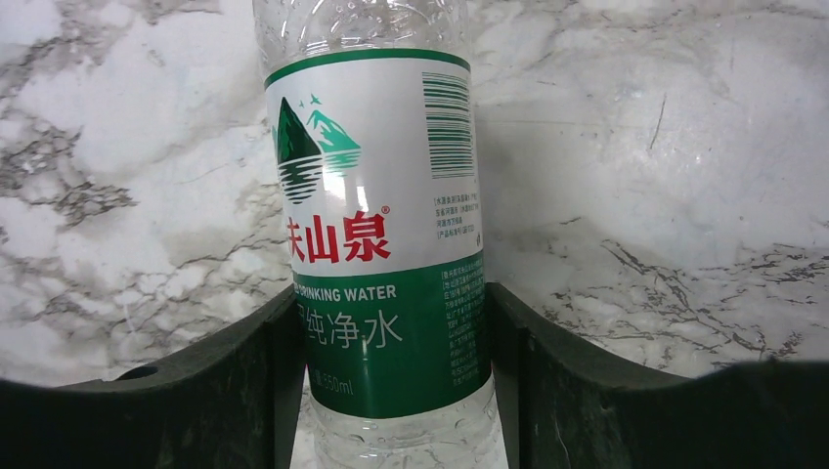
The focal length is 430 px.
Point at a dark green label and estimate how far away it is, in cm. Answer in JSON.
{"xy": [395, 324], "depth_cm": 10.6}
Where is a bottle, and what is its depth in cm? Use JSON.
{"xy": [367, 67], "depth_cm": 10.0}
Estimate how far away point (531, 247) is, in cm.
18.3
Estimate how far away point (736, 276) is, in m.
0.162
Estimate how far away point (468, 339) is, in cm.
11.5
